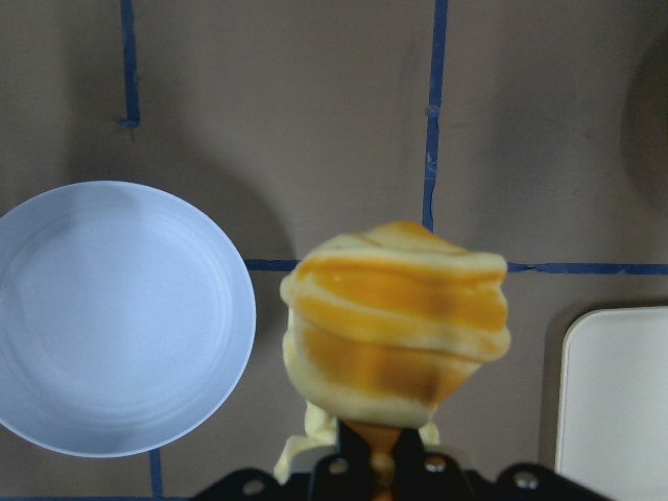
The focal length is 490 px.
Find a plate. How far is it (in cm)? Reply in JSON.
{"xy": [116, 314], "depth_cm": 42.7}
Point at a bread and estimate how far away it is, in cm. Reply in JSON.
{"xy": [398, 333], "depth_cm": 13.6}
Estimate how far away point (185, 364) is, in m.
0.43
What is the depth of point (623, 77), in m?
0.39
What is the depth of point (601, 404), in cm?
45.6
